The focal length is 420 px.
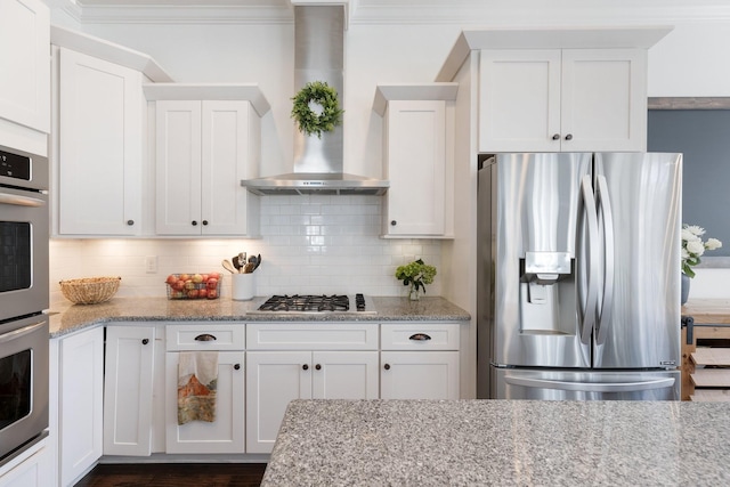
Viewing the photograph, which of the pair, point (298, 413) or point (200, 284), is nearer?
point (298, 413)

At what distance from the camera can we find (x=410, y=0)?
9.53 feet

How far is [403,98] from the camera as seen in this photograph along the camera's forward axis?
8.86 feet

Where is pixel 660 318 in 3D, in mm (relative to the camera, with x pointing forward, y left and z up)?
(2051, -1458, -371)

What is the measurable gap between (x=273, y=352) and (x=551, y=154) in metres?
1.81

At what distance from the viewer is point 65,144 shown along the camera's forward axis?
2363mm

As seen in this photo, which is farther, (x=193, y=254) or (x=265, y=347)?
(x=193, y=254)

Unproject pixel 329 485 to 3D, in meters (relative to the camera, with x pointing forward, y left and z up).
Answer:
(0.67, 0.06, -0.39)

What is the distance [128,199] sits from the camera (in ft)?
8.43

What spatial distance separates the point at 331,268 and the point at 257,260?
536 millimetres

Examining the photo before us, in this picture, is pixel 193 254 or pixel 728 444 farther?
pixel 193 254

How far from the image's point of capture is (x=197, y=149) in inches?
105

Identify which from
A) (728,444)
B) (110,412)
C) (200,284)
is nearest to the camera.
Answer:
(728,444)

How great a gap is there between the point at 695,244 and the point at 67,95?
12.2 ft

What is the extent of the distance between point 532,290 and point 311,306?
49.6 inches

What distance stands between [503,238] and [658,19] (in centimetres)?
229

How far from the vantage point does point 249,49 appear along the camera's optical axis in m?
3.06

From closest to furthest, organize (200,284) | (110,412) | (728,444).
1. (728,444)
2. (110,412)
3. (200,284)

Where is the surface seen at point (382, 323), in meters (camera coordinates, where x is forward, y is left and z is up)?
(2.38, -0.10, -0.46)

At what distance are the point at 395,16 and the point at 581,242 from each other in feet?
6.83

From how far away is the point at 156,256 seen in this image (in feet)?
9.92

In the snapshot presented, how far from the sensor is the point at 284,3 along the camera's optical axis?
2949mm

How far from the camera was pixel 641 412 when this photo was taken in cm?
96
